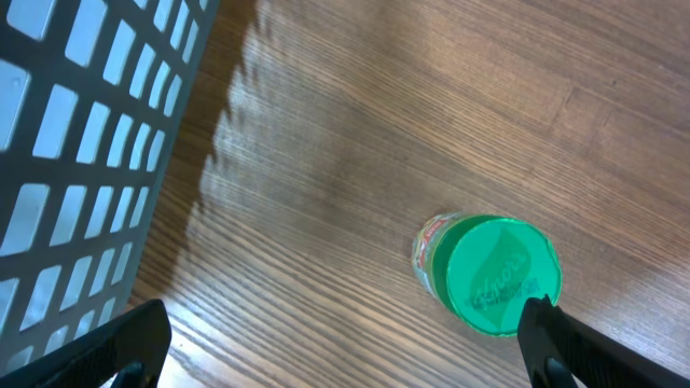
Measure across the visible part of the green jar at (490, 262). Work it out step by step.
Actual size ≈ 6.3 cm
Endpoints: (449, 309), (525, 223)
Size in pixels = sqrt((525 - 449)^2 + (309 - 223)^2) = 115 px
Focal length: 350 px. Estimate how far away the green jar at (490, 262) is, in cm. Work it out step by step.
Depth = focal length * actual size / size in pixels = 350 * 6.3 / 115 = 19.2 cm
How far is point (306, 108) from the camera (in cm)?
27.5
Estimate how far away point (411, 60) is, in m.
0.279
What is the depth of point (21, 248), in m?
0.129
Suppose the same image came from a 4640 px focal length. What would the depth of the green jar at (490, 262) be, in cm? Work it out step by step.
Depth = focal length * actual size / size in pixels = 4640 * 6.3 / 115 = 254.2 cm
